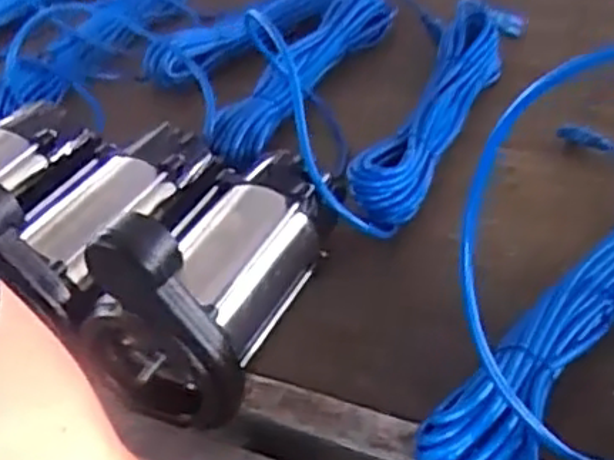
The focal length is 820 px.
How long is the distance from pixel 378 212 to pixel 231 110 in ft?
0.639

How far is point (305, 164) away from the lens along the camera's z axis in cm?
68.6

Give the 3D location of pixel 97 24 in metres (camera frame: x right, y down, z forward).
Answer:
(-0.237, -0.233, 0.960)

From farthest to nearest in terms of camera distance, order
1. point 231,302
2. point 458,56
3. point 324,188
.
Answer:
point 458,56 → point 324,188 → point 231,302

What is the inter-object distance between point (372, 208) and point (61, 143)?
0.279 metres

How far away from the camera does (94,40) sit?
0.943 meters

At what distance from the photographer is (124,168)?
71.7 cm

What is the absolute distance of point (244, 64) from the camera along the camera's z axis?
3.031 ft

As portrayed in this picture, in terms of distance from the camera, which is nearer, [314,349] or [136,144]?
[314,349]

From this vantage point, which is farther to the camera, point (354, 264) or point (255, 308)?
point (354, 264)

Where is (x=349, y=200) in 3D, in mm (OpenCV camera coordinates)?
(37, -26, 706)

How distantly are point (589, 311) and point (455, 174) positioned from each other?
191 mm

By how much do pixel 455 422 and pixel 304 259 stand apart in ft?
0.725

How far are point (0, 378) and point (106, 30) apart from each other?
2.532 ft

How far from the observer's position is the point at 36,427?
22.5cm

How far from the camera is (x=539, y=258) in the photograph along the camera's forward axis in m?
0.748

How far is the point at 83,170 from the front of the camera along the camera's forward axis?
0.739 metres

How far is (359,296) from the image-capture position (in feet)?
2.251

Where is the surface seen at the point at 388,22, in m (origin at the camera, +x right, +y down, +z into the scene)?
(0.095, -0.244, 0.961)

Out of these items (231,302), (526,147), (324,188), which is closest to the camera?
(231,302)

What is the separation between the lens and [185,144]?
2.302 feet

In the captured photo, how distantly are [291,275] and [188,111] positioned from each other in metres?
0.369
